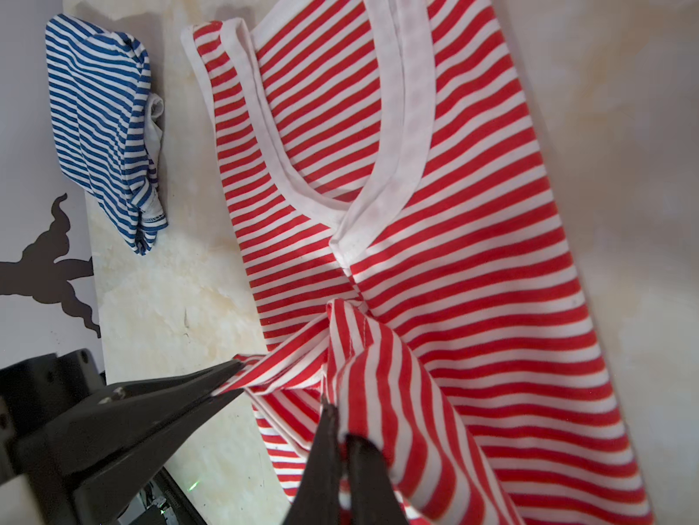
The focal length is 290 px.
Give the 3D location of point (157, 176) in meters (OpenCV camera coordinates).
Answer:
(-0.198, -0.083, 0.296)

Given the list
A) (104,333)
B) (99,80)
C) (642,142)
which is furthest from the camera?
(104,333)

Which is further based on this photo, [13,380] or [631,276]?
[13,380]

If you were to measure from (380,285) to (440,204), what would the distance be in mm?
50

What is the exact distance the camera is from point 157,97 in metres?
0.264

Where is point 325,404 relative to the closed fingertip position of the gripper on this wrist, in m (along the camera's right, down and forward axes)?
(-0.006, 0.001, 0.011)

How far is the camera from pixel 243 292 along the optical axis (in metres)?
0.246

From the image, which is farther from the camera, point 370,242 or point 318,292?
point 318,292

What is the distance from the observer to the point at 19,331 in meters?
0.469

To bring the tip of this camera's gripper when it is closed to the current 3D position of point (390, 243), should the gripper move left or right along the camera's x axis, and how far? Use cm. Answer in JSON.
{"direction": "right", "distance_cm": 2.4}

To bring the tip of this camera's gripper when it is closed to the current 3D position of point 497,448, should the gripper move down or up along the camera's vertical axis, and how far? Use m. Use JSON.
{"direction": "down", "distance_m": 0.032}

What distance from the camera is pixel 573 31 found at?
0.104 metres

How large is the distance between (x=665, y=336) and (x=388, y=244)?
108mm

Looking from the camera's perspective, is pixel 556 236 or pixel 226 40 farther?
pixel 226 40

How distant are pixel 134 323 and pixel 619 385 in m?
0.493

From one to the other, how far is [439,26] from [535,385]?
0.491ft

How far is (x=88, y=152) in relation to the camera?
0.329 metres

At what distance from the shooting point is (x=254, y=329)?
0.245 meters

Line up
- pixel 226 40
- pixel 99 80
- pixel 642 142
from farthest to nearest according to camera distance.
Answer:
pixel 99 80 → pixel 226 40 → pixel 642 142

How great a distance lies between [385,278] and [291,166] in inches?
3.67

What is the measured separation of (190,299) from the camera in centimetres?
30.0

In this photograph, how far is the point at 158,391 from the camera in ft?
0.502

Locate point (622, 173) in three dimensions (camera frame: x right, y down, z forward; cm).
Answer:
(9.6, -2.9, 10.4)

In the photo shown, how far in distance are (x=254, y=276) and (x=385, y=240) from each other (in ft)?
0.387

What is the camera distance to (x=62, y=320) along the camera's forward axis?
20.11 inches

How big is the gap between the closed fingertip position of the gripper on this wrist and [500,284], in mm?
83

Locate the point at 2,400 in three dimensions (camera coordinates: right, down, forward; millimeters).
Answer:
(-154, 57, 130)
